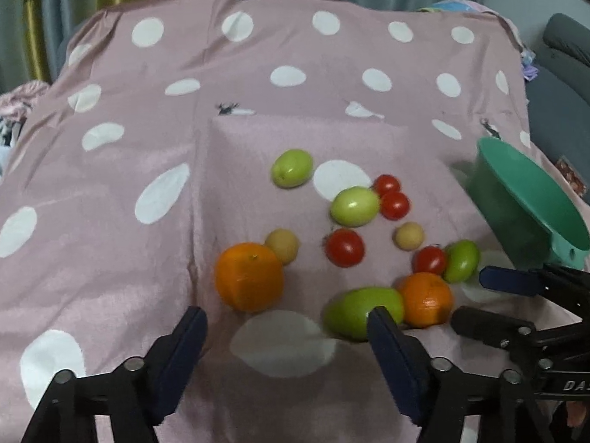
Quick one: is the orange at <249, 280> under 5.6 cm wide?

yes

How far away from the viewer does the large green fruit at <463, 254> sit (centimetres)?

19.8 cm

